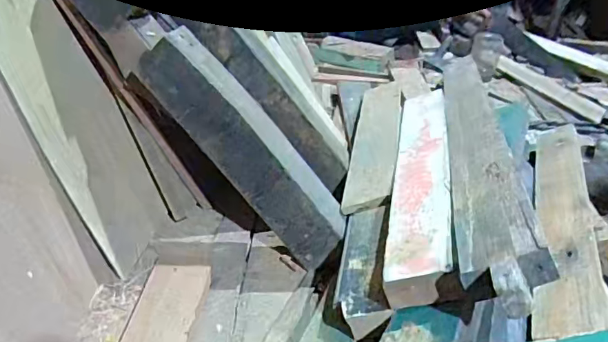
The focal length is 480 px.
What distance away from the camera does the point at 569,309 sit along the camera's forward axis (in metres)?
0.66

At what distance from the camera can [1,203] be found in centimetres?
67.1

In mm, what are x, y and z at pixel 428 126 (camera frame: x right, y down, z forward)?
(279, -100, 1080)

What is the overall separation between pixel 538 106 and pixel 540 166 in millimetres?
561

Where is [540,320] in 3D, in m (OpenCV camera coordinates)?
(0.330, 0.209, 0.673)

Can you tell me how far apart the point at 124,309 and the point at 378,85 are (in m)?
1.01

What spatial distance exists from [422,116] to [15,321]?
0.90 m

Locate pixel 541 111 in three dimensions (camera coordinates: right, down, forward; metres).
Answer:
(0.745, -0.187, 1.511)

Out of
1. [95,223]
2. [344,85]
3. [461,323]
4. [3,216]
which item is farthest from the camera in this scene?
[344,85]

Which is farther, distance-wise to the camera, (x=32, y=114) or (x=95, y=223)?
(x=95, y=223)

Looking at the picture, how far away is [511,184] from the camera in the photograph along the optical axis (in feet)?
2.30

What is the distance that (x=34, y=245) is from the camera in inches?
28.55

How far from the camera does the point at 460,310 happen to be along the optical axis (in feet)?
2.06

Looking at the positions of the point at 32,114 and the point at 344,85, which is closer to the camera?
the point at 32,114

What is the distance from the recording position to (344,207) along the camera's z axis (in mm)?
930

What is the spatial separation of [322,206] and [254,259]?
0.18m

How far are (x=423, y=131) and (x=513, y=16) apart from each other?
1248mm

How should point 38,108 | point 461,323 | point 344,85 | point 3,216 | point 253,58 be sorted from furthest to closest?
point 344,85, point 253,58, point 38,108, point 3,216, point 461,323

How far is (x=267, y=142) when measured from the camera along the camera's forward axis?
2.740 feet

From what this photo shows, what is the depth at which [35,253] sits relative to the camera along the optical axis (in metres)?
0.72

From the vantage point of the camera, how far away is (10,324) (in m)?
0.68

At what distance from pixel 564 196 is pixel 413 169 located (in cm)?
29.6

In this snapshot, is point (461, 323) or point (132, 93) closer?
point (461, 323)
